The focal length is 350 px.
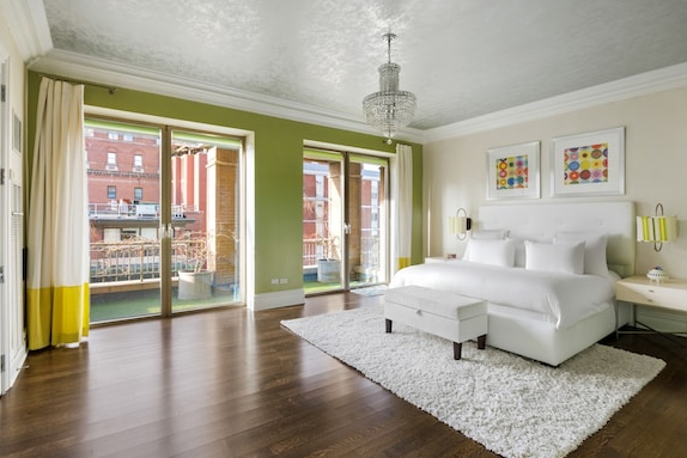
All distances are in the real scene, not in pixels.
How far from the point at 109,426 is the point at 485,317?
2928mm

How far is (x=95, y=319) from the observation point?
4024mm

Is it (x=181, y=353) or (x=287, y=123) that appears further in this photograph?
(x=287, y=123)

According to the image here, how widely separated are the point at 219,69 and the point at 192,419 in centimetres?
336

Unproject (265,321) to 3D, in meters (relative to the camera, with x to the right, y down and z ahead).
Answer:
(-0.95, 1.11, 4.30)

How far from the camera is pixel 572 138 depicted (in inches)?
180

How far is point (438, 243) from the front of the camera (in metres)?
6.34

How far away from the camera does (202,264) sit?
4.79 metres

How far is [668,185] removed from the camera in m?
3.87

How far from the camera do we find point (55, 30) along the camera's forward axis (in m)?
2.99

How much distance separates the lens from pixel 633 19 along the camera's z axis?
2821 mm

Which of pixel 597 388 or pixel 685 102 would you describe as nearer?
pixel 597 388

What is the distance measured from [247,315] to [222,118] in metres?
2.54

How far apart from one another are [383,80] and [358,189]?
3.14m

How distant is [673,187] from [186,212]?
564 cm

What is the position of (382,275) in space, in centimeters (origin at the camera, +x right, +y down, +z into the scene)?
(72, 86, 661)

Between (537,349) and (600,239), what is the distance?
73.1 inches

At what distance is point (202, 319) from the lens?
4.30 metres

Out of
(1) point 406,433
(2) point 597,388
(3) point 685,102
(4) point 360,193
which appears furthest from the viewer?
(4) point 360,193

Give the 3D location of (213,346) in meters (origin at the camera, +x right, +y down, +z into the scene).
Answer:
(-1.27, 1.14, 3.45)

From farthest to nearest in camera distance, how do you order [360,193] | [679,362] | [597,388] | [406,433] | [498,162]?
[360,193], [498,162], [679,362], [597,388], [406,433]

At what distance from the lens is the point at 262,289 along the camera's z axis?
15.9 ft

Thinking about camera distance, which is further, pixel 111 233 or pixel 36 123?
pixel 111 233
